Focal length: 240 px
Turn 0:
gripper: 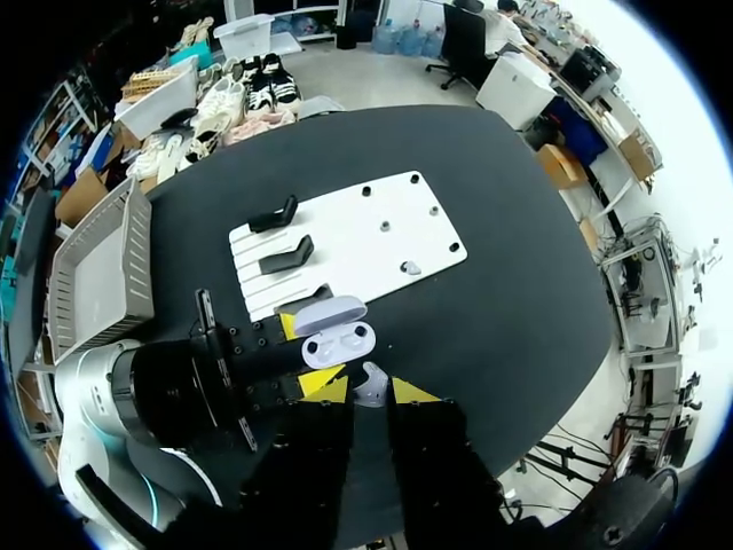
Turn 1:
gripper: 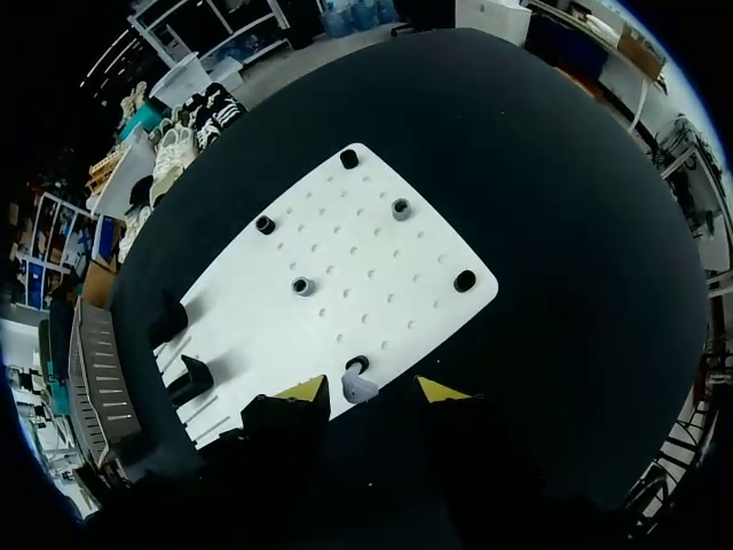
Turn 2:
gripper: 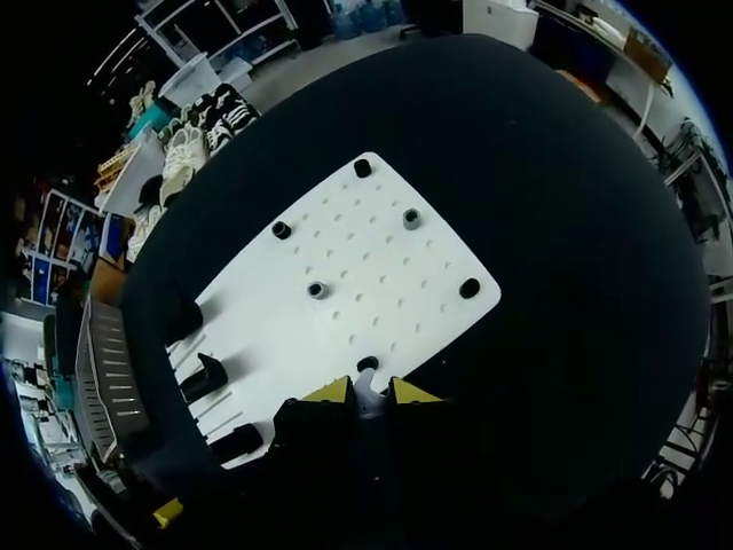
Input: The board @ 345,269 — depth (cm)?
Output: The distance from the camera to the board @ 345,269 is 17 centimetres.
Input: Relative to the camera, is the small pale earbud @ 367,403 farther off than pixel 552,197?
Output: no
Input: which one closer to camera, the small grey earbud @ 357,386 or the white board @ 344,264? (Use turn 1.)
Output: In the comparison between the small grey earbud @ 357,386 and the white board @ 344,264, the closer to the camera is the small grey earbud.
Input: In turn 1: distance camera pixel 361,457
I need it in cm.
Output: Looking through the camera, pixel 361,457 is about 14 centimetres away.
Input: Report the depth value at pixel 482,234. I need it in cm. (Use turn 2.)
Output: Looking through the camera, pixel 482,234 is about 16 centimetres away.
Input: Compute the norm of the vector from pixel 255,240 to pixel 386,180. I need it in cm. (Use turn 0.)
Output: Pixel 386,180 lies at a distance from pixel 255,240 of about 20 centimetres.
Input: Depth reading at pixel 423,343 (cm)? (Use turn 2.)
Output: From the lens, pixel 423,343 is about 15 centimetres away.
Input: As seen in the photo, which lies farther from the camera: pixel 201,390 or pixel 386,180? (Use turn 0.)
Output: Ranking pixel 201,390 and pixel 386,180 by depth, the farther comes out as pixel 386,180.
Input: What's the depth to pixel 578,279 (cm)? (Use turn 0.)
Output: The z-distance from the camera to pixel 578,279 is 37 centimetres.
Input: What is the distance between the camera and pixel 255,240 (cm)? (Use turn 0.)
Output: The z-distance from the camera to pixel 255,240 is 29 centimetres.
